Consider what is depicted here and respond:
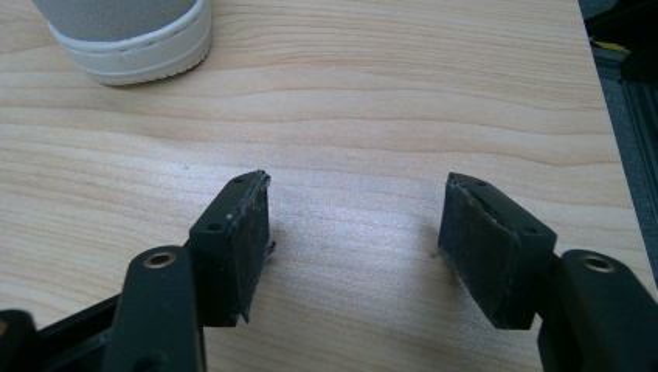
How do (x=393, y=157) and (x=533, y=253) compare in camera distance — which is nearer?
(x=533, y=253)

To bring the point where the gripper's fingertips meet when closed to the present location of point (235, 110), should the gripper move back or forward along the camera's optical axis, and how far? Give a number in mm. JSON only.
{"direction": "forward", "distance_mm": 21}

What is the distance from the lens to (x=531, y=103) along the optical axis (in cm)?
13.8

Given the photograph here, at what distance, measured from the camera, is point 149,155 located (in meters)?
0.123

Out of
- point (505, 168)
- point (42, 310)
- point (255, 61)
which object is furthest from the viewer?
point (255, 61)

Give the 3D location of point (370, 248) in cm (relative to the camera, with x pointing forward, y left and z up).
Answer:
(10.7, -1.3, -2.0)

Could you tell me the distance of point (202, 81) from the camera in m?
0.141

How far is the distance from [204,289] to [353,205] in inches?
2.34

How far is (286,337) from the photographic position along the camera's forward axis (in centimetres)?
9.4

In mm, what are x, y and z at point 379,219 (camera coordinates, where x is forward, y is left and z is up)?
(112, -17, -11)

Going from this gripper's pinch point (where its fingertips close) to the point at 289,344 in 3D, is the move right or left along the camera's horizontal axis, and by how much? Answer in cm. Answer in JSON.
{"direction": "left", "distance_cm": 2.0}

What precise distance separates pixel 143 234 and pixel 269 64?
86 mm

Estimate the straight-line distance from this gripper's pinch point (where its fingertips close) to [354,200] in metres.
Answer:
0.003

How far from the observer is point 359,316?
0.318 ft

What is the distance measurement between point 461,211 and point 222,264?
56 mm

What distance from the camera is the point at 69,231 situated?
0.108 m

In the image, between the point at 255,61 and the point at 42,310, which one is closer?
the point at 42,310

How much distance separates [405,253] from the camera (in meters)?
0.106

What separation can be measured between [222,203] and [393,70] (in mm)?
103

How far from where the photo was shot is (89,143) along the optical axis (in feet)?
0.412

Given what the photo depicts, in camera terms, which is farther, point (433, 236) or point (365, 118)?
point (365, 118)

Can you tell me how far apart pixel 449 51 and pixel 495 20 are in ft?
0.116

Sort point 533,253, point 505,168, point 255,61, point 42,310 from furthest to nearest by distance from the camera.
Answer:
point 255,61, point 505,168, point 42,310, point 533,253

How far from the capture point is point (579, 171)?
122 mm

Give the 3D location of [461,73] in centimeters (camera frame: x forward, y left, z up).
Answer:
(14.5, -5.8, 4.9)

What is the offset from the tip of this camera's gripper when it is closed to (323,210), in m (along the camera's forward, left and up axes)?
(0.001, 0.010, -0.002)

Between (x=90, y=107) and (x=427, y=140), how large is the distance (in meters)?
0.133
